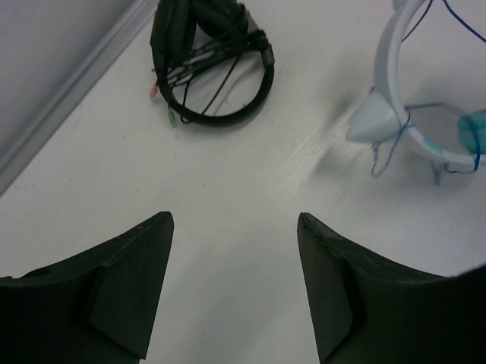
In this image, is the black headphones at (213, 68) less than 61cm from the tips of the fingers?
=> Yep
